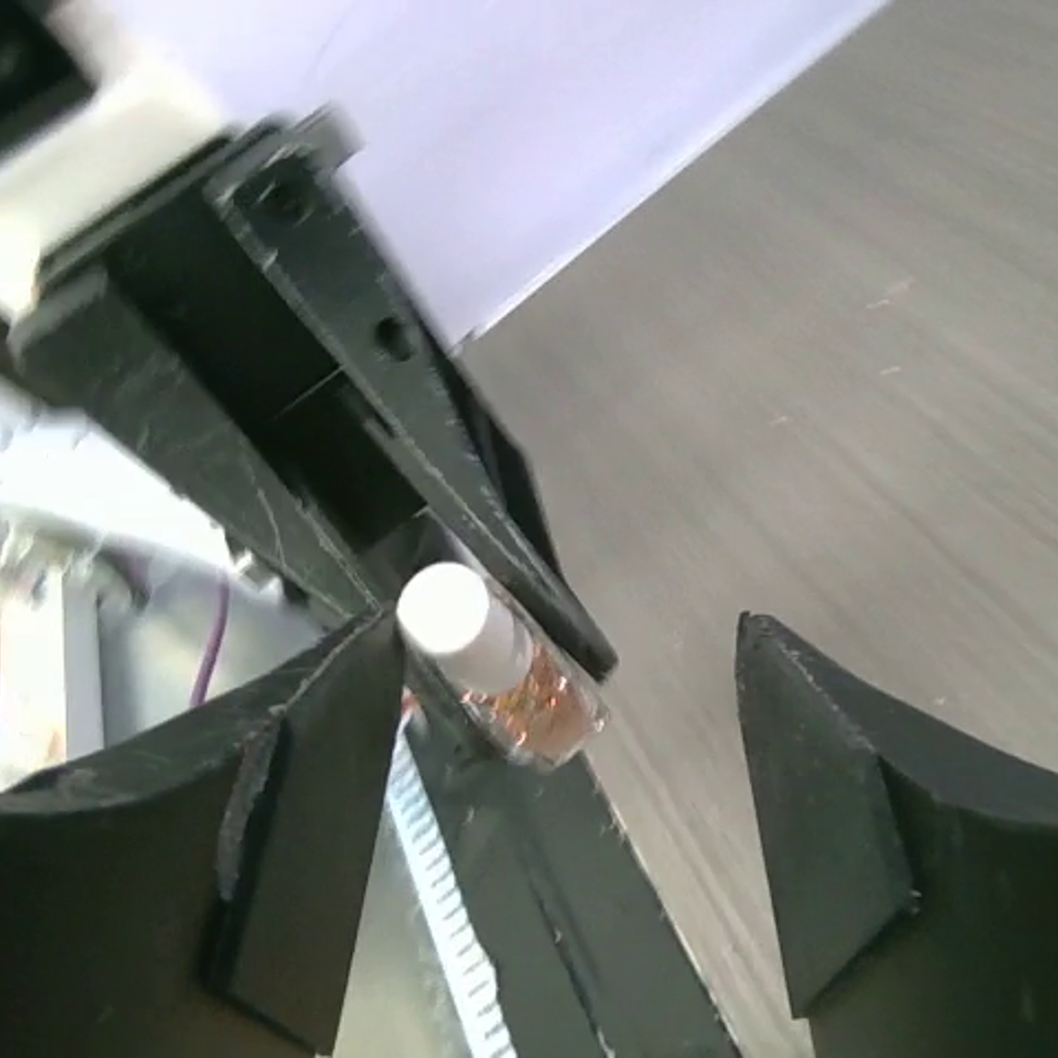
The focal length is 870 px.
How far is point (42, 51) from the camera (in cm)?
14.6
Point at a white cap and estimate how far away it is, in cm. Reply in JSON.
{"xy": [452, 618], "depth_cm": 14.3}
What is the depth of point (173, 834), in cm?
6.7
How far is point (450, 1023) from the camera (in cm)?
46.1
